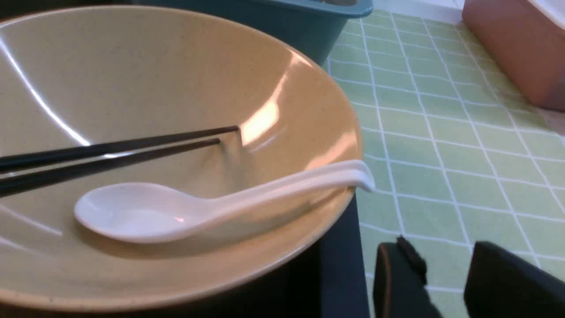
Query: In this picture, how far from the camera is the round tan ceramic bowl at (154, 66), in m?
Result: 0.27 m.
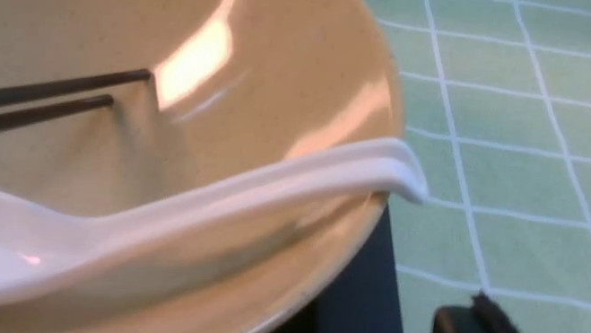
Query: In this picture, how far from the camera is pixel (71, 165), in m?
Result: 0.26 m.
